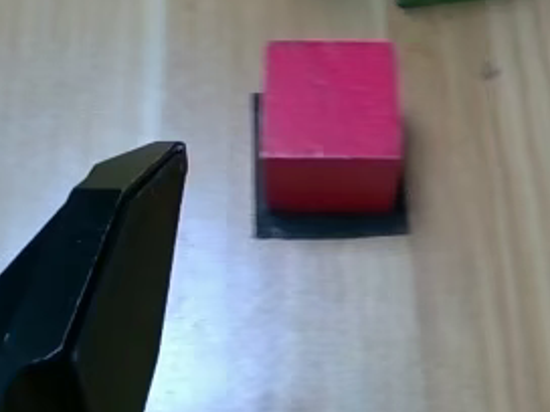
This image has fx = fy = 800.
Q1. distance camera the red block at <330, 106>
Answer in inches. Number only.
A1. 9.3

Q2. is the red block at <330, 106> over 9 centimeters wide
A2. No

